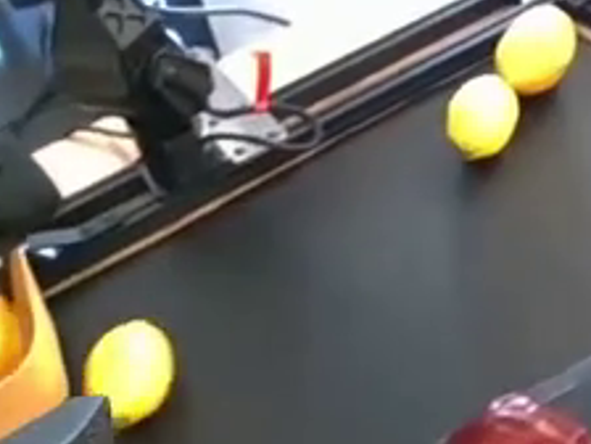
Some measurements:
Query: How far away does point (30, 305) sit from the point where this was shot, in meters?
Result: Around 0.574 m.
Query: Camera-to-point (394, 400) range, in meters?
Result: Around 0.525 m.
Query: How far does the camera sit from point (17, 368), in meters?
Result: Around 0.564 m.
Query: Which has the lower depth value, point (310, 236) or point (410, 392)?
Result: Point (410, 392).
Query: I need the depth offset of point (85, 72) relative to point (341, 432), please. I need it in meters.
Result: Around 0.088 m.
Query: Determine the distance from point (341, 432) to point (310, 236). I need it in meters.
Result: Around 0.179 m.
Query: If you measured straight from point (394, 400) to point (410, 392) with a ruler, what would you get, in meters?
Result: Around 0.011 m.
